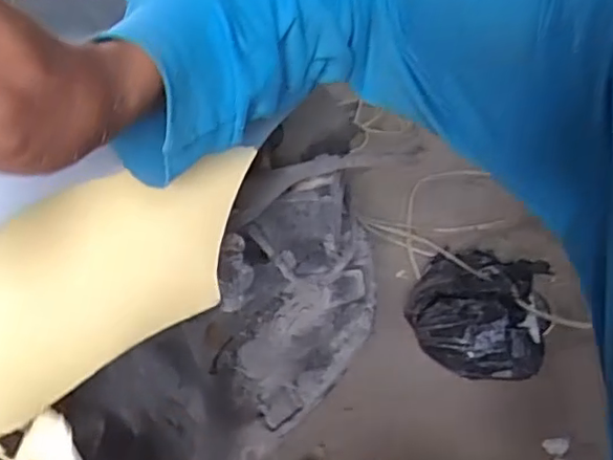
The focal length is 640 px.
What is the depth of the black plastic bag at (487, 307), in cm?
105.8
